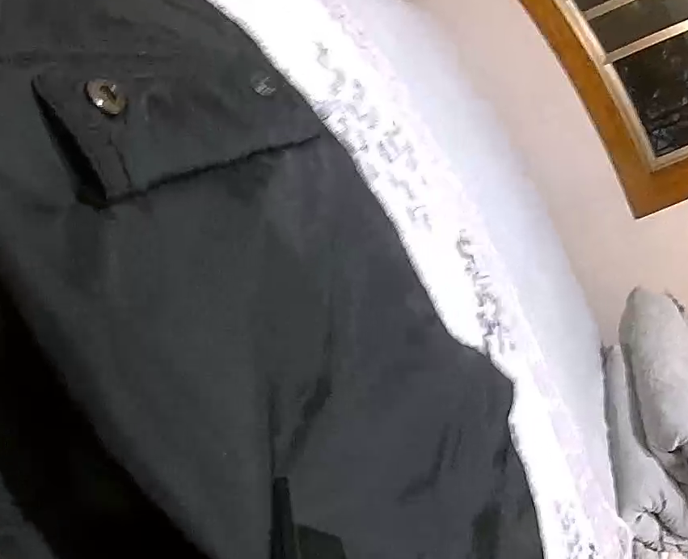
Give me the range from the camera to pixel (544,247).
Roughly 4.0 ft from the viewpoint.

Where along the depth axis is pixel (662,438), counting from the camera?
I'd say 3.5 ft.

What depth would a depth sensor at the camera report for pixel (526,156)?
It's about 6.6 ft away.

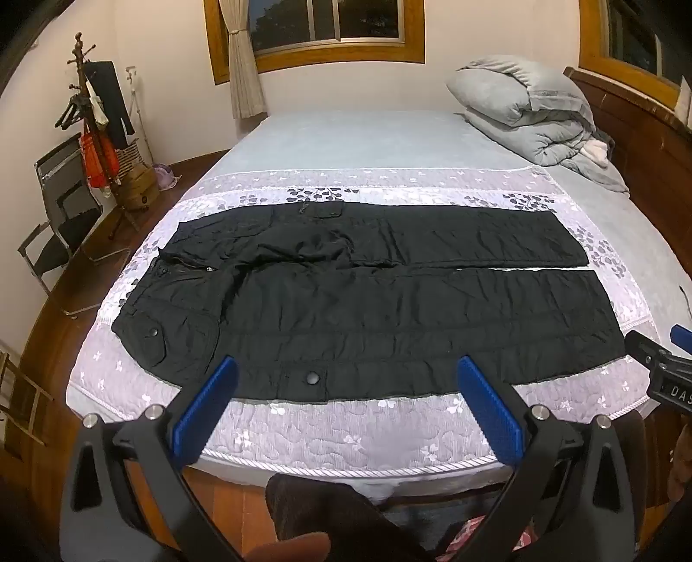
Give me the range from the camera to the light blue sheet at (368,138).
Roughly 3.2 ft from the viewpoint.

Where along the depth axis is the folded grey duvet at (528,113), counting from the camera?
I'd say 2.5 ft.

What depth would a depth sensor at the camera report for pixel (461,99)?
It's about 3.6 ft away.

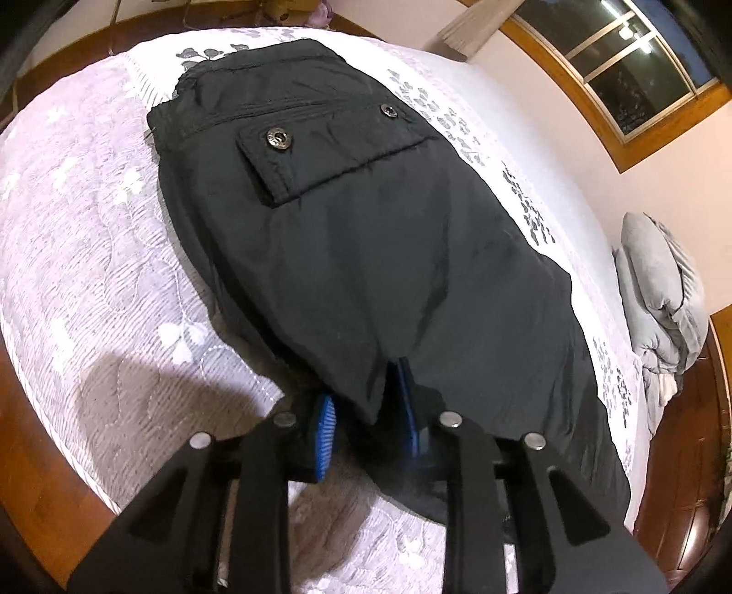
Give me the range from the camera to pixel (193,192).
Roughly 0.3 ft from the viewpoint.

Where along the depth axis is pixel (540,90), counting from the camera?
I'd say 3.9 ft.

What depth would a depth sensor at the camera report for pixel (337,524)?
It's about 0.3 ft away.

